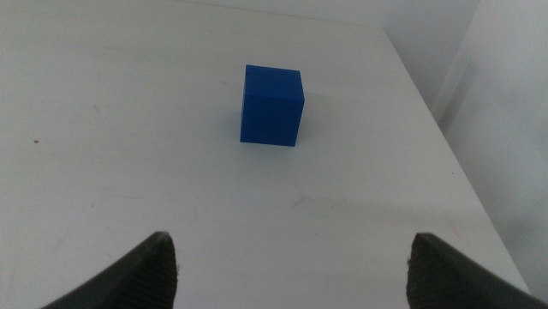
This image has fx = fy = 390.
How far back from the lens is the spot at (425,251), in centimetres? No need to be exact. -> 11 cm
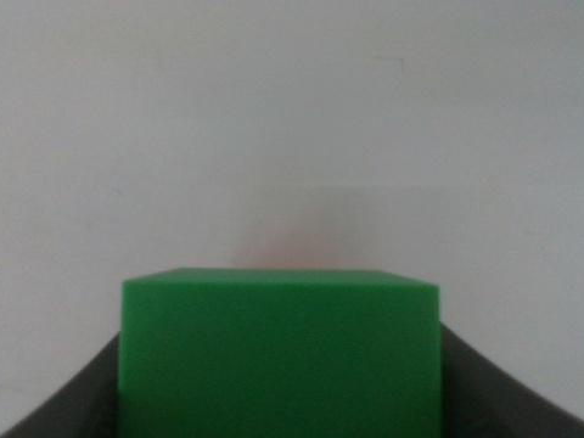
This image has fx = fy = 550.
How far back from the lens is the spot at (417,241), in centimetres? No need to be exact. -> 25 cm
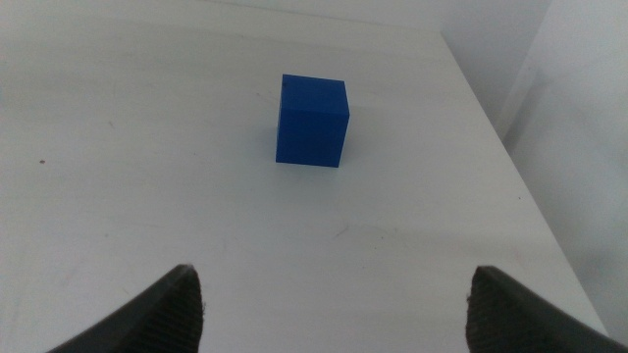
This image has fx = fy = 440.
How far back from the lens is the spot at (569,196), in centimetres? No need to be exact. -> 54 cm
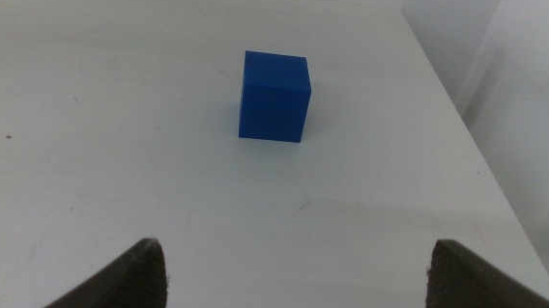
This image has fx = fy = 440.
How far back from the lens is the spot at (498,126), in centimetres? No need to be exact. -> 60 cm
